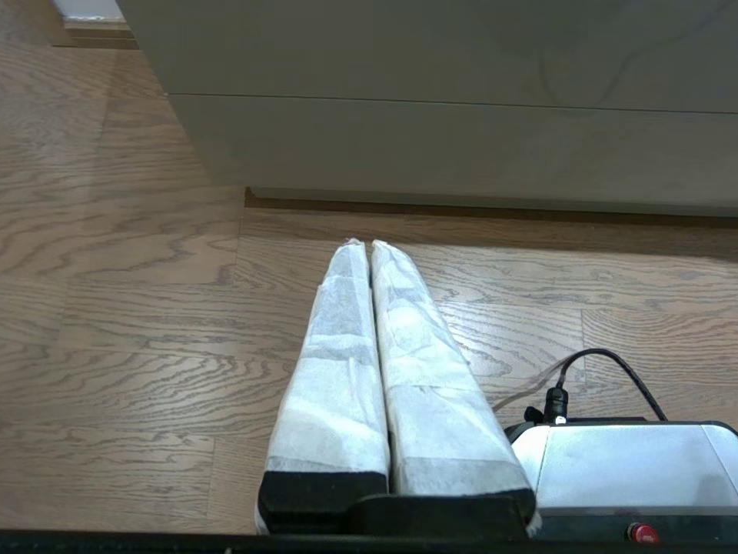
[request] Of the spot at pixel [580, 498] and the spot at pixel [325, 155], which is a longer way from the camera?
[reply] spot at pixel [325, 155]
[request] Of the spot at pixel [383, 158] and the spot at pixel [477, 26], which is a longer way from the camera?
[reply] spot at pixel [383, 158]
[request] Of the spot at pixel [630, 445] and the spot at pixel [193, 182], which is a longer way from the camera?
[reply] spot at pixel [193, 182]
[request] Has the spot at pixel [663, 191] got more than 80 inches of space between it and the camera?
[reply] No.
